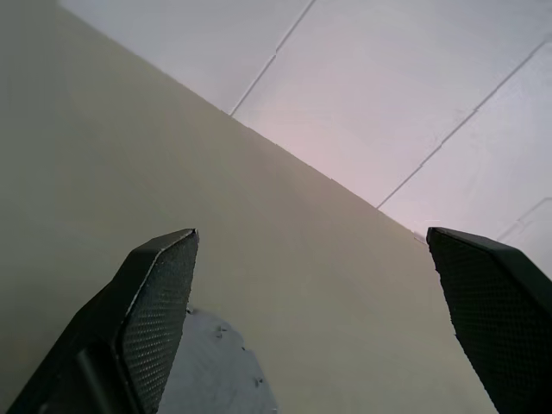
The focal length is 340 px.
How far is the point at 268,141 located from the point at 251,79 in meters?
0.11

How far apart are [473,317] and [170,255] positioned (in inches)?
2.91

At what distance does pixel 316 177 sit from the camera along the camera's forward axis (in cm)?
64.1

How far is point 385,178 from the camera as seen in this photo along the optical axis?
699 mm

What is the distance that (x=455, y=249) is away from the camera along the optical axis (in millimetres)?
88

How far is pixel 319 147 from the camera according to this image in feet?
2.08

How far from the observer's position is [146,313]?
67mm

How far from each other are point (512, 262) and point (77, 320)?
0.286ft

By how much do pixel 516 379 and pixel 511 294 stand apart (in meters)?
0.02

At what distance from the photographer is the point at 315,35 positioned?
1.706ft

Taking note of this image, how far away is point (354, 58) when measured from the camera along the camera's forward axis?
0.55m

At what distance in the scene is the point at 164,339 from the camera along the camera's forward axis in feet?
0.26

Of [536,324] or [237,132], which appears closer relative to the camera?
[536,324]

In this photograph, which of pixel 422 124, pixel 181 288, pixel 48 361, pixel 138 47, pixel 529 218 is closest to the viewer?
pixel 48 361

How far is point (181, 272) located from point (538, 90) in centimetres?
77.5

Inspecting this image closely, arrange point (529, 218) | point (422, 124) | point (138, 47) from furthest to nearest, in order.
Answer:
1. point (529, 218)
2. point (422, 124)
3. point (138, 47)

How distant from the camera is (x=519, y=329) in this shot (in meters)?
0.07

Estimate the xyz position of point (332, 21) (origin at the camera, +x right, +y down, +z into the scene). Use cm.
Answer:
(8.4, -29.0, 51.0)

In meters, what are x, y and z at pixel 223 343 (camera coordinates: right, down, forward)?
(-0.030, 0.074, 0.189)

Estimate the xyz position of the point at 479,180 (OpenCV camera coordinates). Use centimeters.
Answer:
(44.0, -6.6, 73.0)

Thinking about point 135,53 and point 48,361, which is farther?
point 135,53

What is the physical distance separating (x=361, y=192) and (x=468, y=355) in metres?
0.64

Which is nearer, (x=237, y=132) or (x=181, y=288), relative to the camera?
(x=181, y=288)
